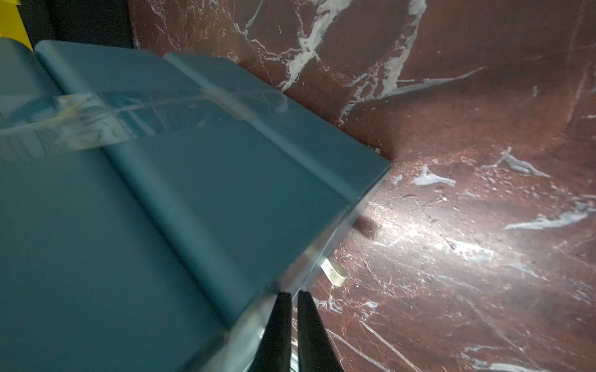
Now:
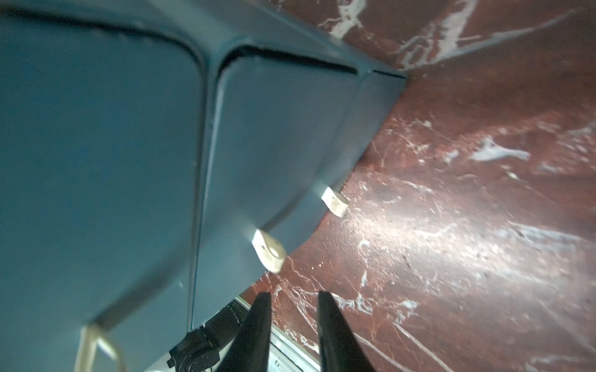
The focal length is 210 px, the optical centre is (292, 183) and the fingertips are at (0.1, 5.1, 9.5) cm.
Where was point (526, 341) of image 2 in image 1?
[460, 334]
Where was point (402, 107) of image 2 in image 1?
[357, 134]
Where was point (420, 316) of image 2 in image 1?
[380, 314]
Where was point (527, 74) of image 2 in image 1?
[451, 116]
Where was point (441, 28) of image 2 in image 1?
[384, 69]
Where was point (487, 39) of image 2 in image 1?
[420, 84]
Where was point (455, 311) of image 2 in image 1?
[407, 310]
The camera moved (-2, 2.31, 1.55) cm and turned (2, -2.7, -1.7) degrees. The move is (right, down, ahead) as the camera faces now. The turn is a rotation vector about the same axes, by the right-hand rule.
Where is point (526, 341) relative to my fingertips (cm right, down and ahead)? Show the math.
In image 1: (460, 334)
Lens distortion: small
Corrected for the turn = (460, 334) rotated by (-2, 2.7, 1.7) degrees = (477, 357)
Disparity in x = 477 - 526 = -49 px
Pixels from centre = 477 - 292 = 185 px
Depth = (focal length × move right - pixels from centre × move ahead) / disparity = (210 × (-2) - 185 × 1.55) / (-49) = (-420 - 286.75) / (-49) = -706.75 / (-49) = 14.4 cm
Right of the camera ≈ 16.1 cm
Down from the camera ≈ 10.2 cm
From the fingertips = (right, down, depth) - fingertips = (16.1, 10.2, 14.4) - (0.1, 5.1, 9.5) = (16.0, 5.1, 4.9) cm
Would the fingertips close on that exact spot? no
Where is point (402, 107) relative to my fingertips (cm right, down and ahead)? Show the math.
In image 1: (357, 134)
Lens distortion: small
Corrected for the turn = (357, 134) rotated by (-2, 2.7, 1.7) degrees = (369, 143)
Disparity in y = 143 - 107 = 36 px
Pixels from centre = 143 - 183 = -40 px
Depth = (focal length × move down - pixels from centre × move ahead) / disparity = (210 × 2.31 - (-40) × 1.55) / 36 = (485.1 - (-62)) / 36 = 547.1 / 36 = 15.2 cm
Right of the camera ≈ 8.0 cm
Down from the camera ≈ -5.1 cm
From the fingertips = (right, down, depth) - fingertips = (8.0, -5.1, 15.2) - (0.1, 5.1, 9.5) = (7.9, -10.2, 5.7) cm
Would the fingertips close on that exact spot? no
